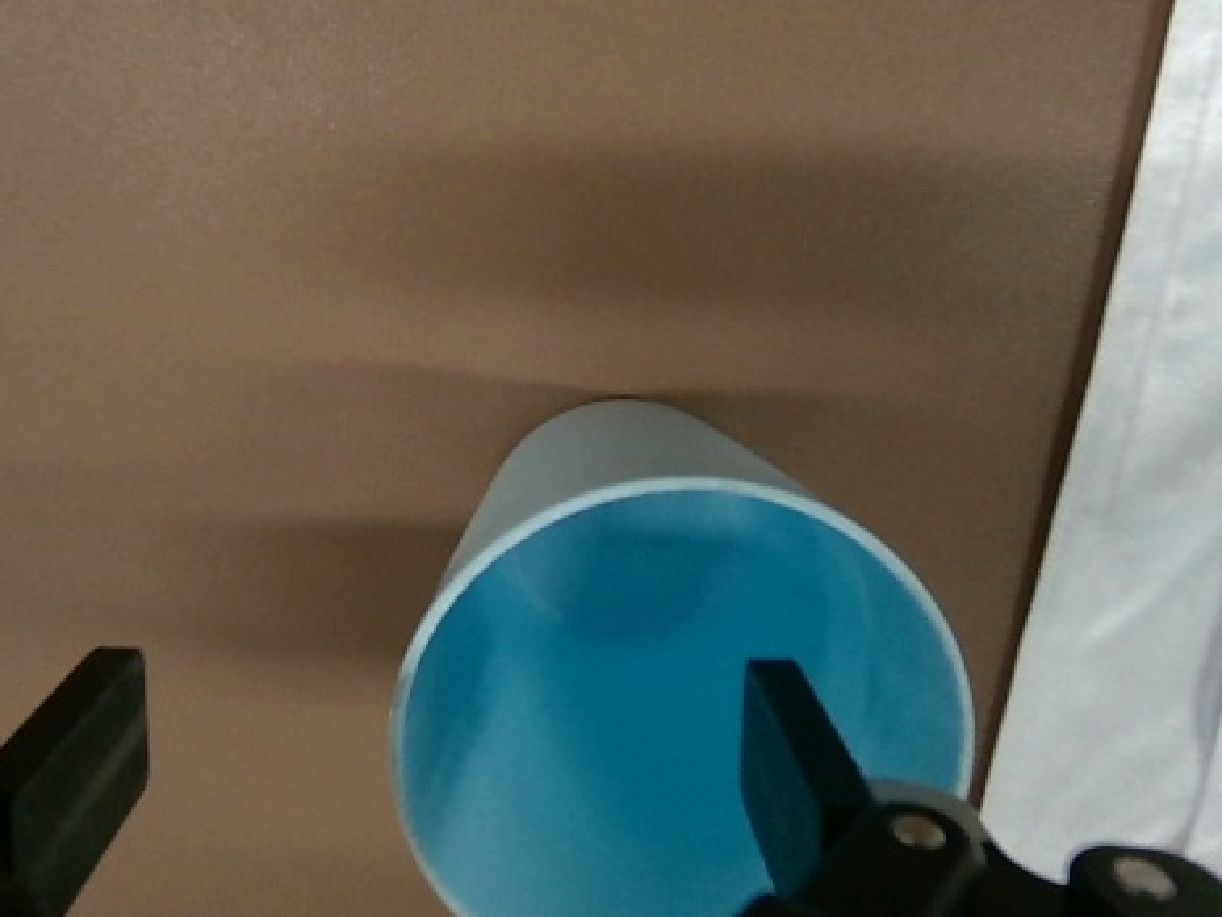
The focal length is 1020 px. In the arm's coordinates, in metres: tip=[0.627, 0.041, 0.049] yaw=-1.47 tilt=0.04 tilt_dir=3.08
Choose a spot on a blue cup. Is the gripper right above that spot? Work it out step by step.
Blue cup: pixel (634, 558)
Going straight down, the gripper lands at: (446, 703)
Offset right in the picture ≈ 0.037 m
Offset up in the picture ≈ 0.004 m
Picture right, in the arm's axes = (cos(yaw), sin(yaw)) = (cos(-1.47), sin(-1.47)) = (0.101, -0.995)
Picture up, in the arm's axes = (-sin(yaw), cos(yaw)) = (0.995, 0.101)
Move = offset right × picture right + offset up × picture up = 0.037 × (0.101, -0.995) + 0.004 × (0.995, 0.101) = (0.008, -0.036) m
New position = tip + move = (0.627, 0.041) + (0.008, -0.036) = (0.635, 0.005) m
Length of the move = √(0.008² + (-0.036)²) = 0.037 m
Lined up (within 0.02 m)? 0.037 ≥ 0.02, so no
